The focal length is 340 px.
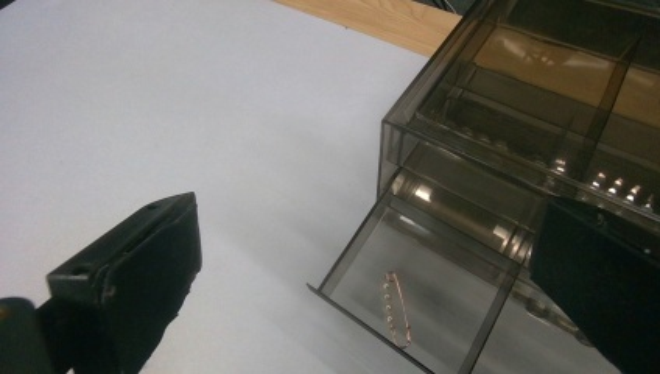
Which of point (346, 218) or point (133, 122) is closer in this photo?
point (346, 218)

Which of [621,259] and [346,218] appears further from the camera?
[346,218]

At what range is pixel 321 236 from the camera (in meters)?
0.234

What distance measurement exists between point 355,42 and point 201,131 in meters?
0.167

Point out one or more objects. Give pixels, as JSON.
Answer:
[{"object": "small chain", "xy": [394, 307]}]

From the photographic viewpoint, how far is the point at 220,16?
367 millimetres

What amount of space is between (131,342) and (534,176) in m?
0.137

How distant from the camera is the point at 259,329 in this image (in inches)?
8.20

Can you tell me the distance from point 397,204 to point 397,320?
6.9cm

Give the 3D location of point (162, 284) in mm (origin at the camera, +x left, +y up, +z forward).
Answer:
(35, -20, 70)

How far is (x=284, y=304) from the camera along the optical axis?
0.703 ft

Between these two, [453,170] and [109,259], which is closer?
[109,259]

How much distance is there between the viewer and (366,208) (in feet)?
0.790

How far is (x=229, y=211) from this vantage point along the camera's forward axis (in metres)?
0.250

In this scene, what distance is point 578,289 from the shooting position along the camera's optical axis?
0.075 metres

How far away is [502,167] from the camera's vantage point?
0.132m

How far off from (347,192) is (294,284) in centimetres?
7.5

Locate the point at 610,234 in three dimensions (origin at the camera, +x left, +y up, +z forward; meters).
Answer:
(-0.057, -0.010, 0.068)
